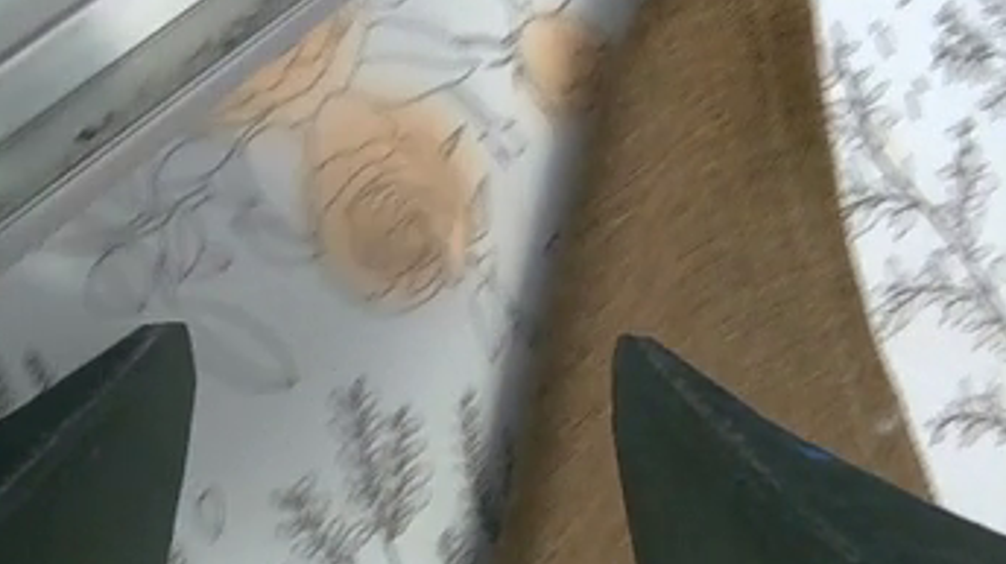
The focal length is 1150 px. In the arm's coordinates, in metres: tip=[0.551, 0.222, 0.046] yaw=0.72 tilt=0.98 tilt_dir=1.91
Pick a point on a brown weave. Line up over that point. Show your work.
Brown weave: at (706, 244)
Going straight down, the gripper lands at: (325, 341)
Gap right in the picture ~ 0.064 m
Gap up in the picture ~ 0.014 m
Picture right, in the arm's axes = (cos(yaw), sin(yaw)) = (cos(0.72), sin(0.72)) = (0.752, 0.659)
Picture up, in the arm's axes = (-sin(yaw), cos(yaw)) = (-0.659, 0.752)
Move = gap right * picture right + gap up * picture up = 0.064 * (0.752, 0.659) + 0.014 * (-0.659, 0.752) = (0.039, 0.053) m
Goal = tip + move = (0.551, 0.222) + (0.039, 0.053) = (0.590, 0.275) m
Distance to move = sqrt(0.039**2 + 0.053**2) = 0.066 m
Lined up before moving (within 0.02 m)? 0.066 >= 0.02, so no
